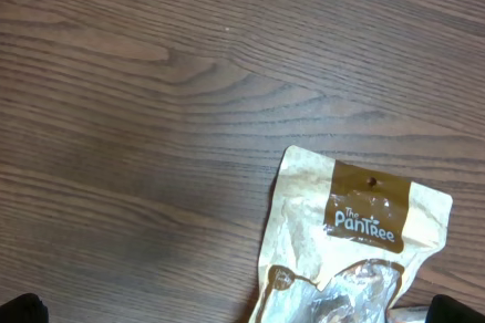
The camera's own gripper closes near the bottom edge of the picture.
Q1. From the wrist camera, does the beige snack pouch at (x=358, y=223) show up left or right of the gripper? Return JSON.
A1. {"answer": "right"}

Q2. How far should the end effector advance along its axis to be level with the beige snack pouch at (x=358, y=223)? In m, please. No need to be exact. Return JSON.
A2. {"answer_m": 0.18}

